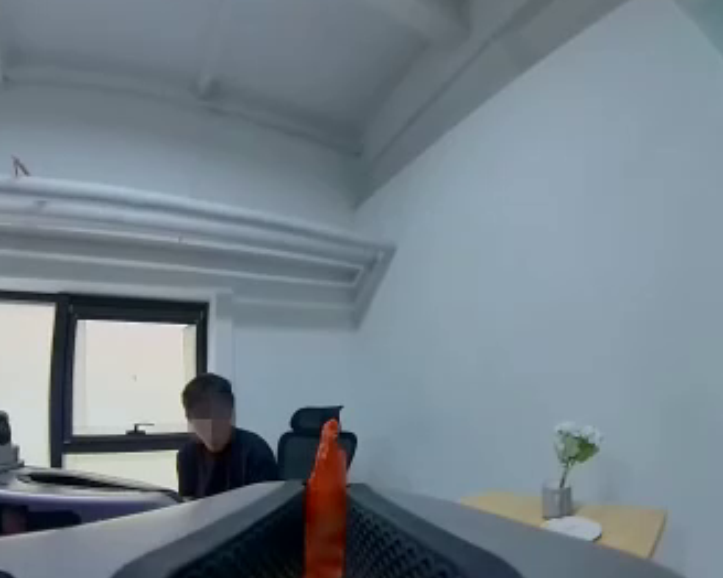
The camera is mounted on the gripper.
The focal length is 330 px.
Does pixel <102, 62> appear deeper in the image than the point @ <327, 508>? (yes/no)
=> Yes.
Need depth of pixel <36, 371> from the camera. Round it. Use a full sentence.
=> The depth of pixel <36, 371> is 1.4 m.
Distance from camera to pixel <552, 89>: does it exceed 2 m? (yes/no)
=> No.
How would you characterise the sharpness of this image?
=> Slightly soft and blurry.
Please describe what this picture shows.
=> The picture shows a pale-walled room in which a dark-haired person in dark clothing is near a window and a black chair, with a vase of white flowers on a wooden table to the right and a reddish-orange object in the foreground.
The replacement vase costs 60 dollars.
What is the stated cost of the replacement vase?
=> The replacement vase costs 60 dollars.
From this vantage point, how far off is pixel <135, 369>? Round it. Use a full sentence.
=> From the lens, pixel <135, 369> is about 1.8 m away.
